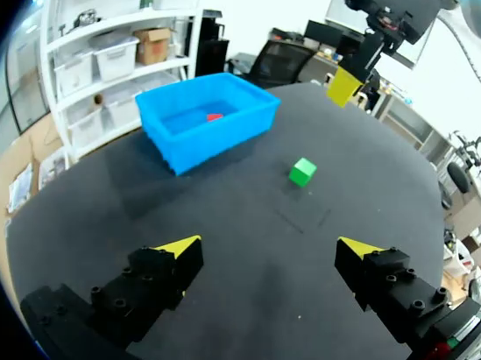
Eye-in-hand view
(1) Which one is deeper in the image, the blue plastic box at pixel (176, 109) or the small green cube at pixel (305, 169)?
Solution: The blue plastic box.
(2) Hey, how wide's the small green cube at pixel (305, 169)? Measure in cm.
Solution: 3.4 cm.
